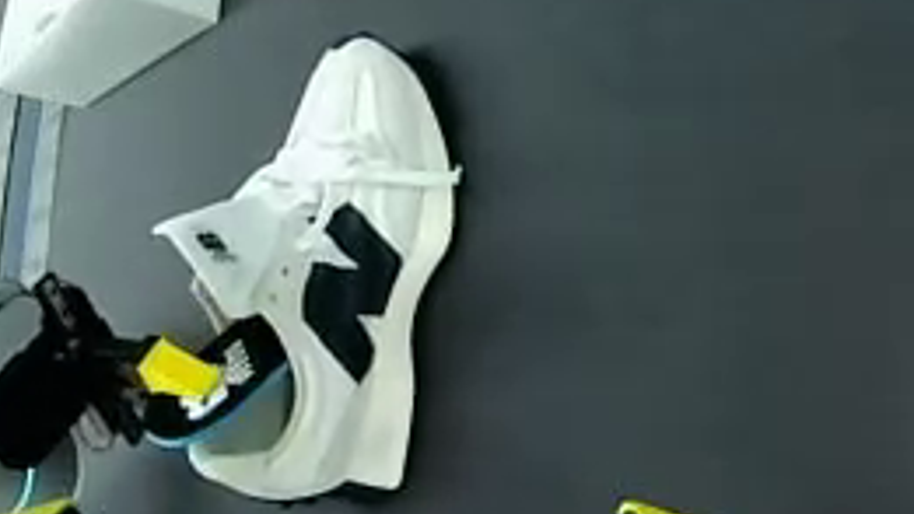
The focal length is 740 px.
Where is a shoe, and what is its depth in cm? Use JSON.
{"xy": [327, 246], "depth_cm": 40.8}
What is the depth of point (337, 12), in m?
0.553
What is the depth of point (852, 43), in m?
0.263
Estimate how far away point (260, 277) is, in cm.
39.2
